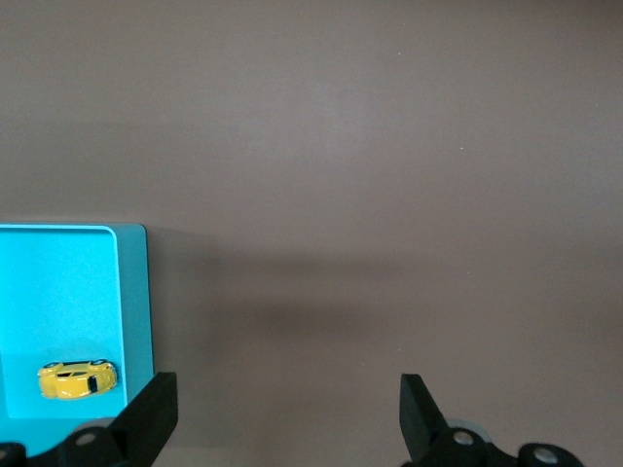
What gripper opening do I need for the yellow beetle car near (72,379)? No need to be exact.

2 in

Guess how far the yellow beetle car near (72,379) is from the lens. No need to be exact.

21 in

